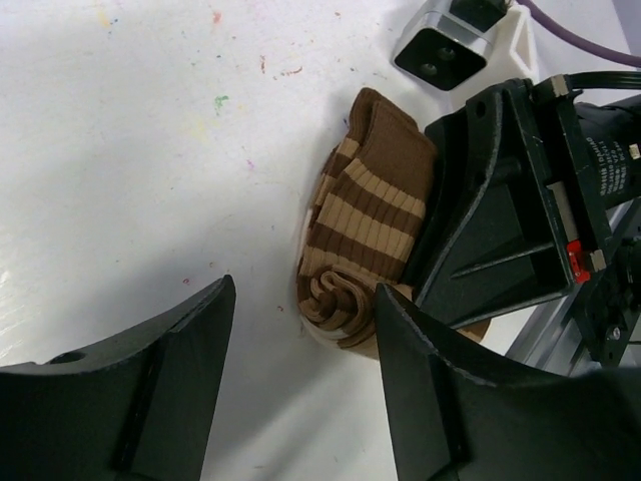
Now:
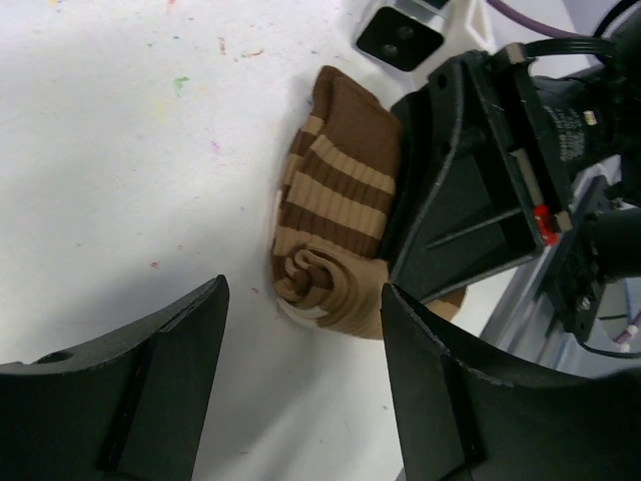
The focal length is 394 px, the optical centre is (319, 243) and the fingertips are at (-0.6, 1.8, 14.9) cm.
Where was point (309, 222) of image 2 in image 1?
[337, 244]
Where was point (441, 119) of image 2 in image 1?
[477, 148]
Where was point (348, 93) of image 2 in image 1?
[385, 118]
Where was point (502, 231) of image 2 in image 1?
[532, 265]
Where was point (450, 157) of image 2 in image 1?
[483, 188]
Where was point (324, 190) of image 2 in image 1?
[354, 213]
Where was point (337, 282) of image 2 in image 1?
[360, 305]
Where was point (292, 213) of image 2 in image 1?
[321, 234]
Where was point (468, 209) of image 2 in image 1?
[498, 240]
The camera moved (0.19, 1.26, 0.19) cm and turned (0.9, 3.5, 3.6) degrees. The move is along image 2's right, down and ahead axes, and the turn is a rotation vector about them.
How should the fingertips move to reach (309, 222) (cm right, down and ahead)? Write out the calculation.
In image 1: (337, 244)
Lens distortion: small
With the camera's turn undone = (337, 244) rotated by (-0.9, -3.5, -3.6) degrees = (313, 250)
Disparity in y = 250 - 222 = 28 px
Pixels from centre = 250 - 243 = 7 px
Depth = (focal length · move down - pixels from centre · move ahead) / disparity = (394 · 1.26 - 7 · 0.19) / 28 = (496.44 - 1.33) / 28 = 495.11 / 28 = 17.7 cm
Right of the camera = (x - centre x) · depth / focal length = (309 - 319) · 17.7 / 394 = -0.4 cm
Down from the camera = (y - centre y) · depth / focal length = (222 - 243) · 17.7 / 394 = -0.9 cm
Offset = (right, down, depth) - fingertips = (-0.4, -0.9, 17.7) - (-0.6, 1.8, 14.9) = (0.2, -2.7, 2.8) cm
Between the fingers? no
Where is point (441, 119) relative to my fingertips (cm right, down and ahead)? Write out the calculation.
In image 1: (477, 148)
Lens distortion: small
With the camera's turn undone = (477, 148) rotated by (-0.9, -3.5, -3.6) degrees = (443, 148)
Disparity in y = 148 - 119 = 29 px
Pixels from centre = 148 - 243 = -95 px
Depth = (focal length · move down - pixels from centre · move ahead) / disparity = (394 · 1.26 - (-95) · 0.19) / 29 = (496.44 - (-18.05)) / 29 = 514.49 / 29 = 17.7 cm
Right of the camera = (x - centre x) · depth / focal length = (441 - 319) · 17.7 / 394 = 5.5 cm
Down from the camera = (y - centre y) · depth / focal length = (119 - 243) · 17.7 / 394 = -5.6 cm
Offset = (right, down, depth) - fingertips = (5.5, -5.6, 17.7) - (-0.6, 1.8, 14.9) = (6.1, -7.4, 2.8) cm
Between the fingers? no
